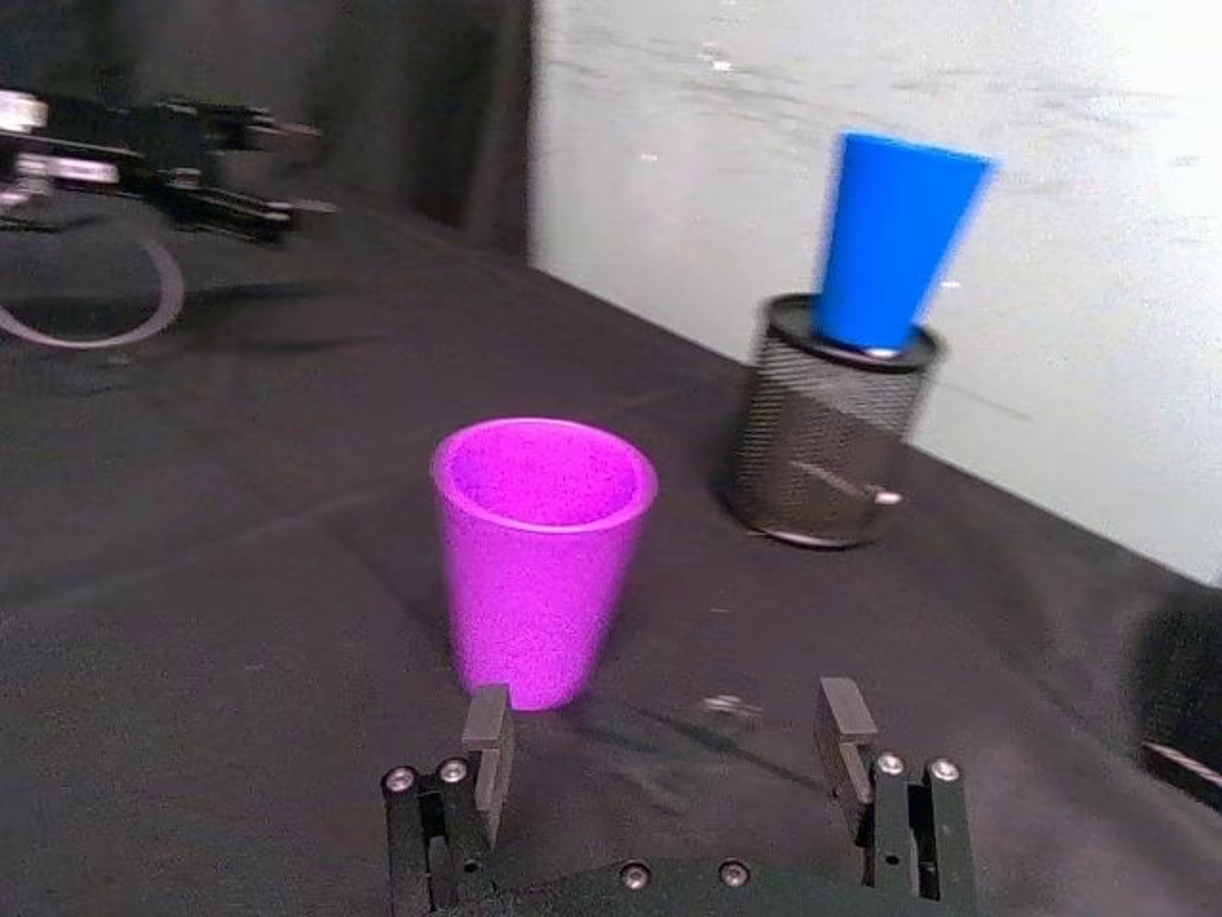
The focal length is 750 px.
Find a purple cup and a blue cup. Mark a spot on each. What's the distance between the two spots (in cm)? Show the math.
Purple cup: pixel (545, 497), depth ≈ 26.5 cm
Blue cup: pixel (905, 195), depth ≈ 29.1 cm
Gap in the image plane ≈ 18.0 cm
Depth gap = 29.1 − 26.5 = 2.6 cm
Total distance = √(gap in the image plane² + depth gap²) = √(18.0² + 2.6²) = 18.2 cm
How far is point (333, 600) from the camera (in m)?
0.279
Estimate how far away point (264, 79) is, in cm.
78.5
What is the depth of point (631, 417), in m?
0.449
